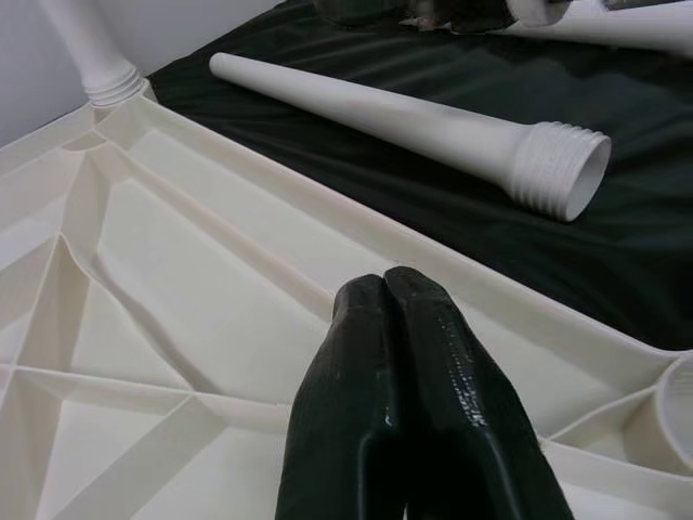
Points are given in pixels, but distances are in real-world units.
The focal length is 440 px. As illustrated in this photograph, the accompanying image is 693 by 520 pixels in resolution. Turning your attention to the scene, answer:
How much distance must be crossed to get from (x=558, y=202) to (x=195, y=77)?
0.43 meters

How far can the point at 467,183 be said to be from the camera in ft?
0.92

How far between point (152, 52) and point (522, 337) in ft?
1.58

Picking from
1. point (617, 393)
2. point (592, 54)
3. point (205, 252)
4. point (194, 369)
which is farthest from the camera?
point (592, 54)

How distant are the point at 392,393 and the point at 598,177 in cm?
22.4

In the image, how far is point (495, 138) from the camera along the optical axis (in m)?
0.24

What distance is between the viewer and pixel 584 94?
317mm

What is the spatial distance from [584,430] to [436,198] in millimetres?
158

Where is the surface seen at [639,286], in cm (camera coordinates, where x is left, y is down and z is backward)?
(-14.0, 1.4, -21.3)

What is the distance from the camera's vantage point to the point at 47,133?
0.41 meters

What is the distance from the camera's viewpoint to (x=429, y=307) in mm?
72

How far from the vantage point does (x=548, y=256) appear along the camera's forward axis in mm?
231

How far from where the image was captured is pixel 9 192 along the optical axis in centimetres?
33.8

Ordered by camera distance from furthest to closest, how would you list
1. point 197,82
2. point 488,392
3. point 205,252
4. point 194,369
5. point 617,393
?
point 197,82, point 205,252, point 194,369, point 617,393, point 488,392

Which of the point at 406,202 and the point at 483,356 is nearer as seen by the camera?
the point at 483,356

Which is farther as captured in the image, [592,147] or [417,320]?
[592,147]

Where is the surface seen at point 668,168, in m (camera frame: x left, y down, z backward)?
(-0.186, -0.052, -0.257)

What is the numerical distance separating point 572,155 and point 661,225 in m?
0.07

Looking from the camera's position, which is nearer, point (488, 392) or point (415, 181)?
point (488, 392)

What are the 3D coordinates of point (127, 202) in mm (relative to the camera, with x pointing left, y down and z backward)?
(171, -42, -330)

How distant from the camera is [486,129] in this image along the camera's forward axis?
0.25m

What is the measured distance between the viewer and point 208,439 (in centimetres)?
18.6

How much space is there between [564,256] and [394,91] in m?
0.22
